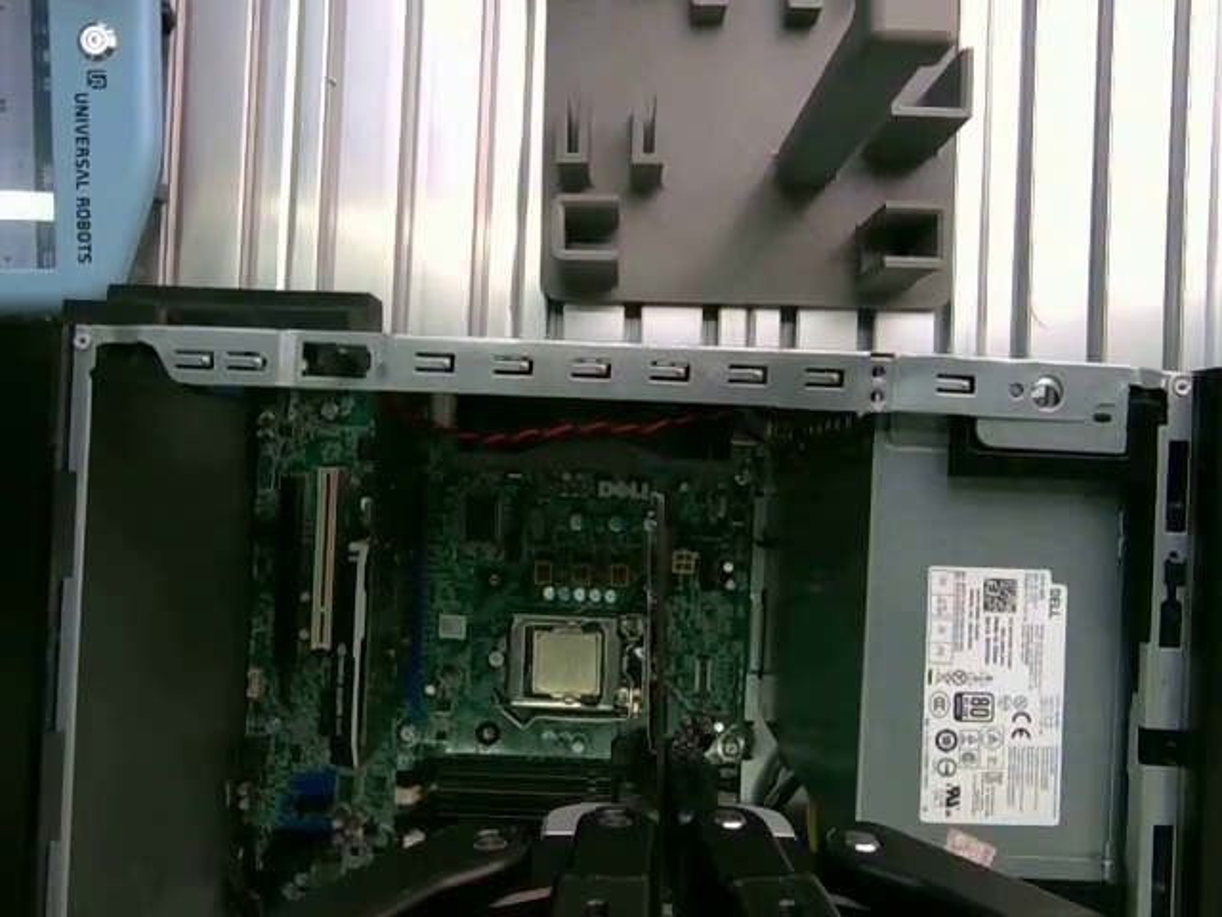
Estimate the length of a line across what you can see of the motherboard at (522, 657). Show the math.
Real size: about 24.1 cm
Opposite edges: (251, 642), (745, 670)
Apparent size = sqrt((745 - 251)^2 + (670 - 642)^2) = 495 px
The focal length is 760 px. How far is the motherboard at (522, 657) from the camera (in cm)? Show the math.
Depth = focal length * real size / apparent size = 760 * 24.1 / 495 = 37.0 cm
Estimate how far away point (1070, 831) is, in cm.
22.6
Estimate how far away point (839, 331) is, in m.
0.38
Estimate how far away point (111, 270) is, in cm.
34.8
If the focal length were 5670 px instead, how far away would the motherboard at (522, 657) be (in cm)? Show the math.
Depth = focal length * real size / apparent size = 5670 * 24.1 / 495 = 276.1 cm
